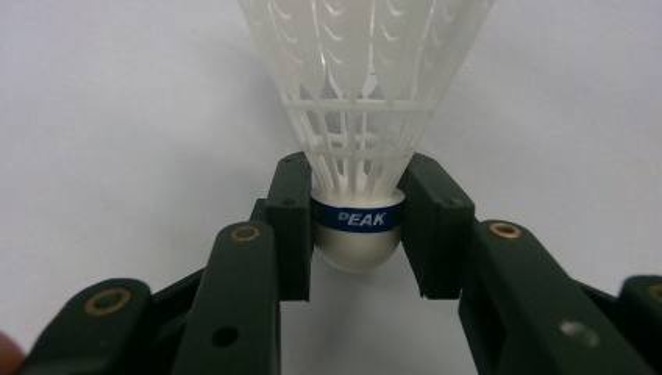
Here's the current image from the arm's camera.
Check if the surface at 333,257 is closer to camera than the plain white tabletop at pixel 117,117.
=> yep
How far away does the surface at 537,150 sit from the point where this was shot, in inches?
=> 4.8in
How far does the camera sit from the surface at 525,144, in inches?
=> 4.8in
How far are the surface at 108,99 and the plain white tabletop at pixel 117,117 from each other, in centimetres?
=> 0.8cm
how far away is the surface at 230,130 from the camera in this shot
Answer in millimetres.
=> 123mm
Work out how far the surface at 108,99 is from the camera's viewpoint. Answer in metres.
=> 0.123m
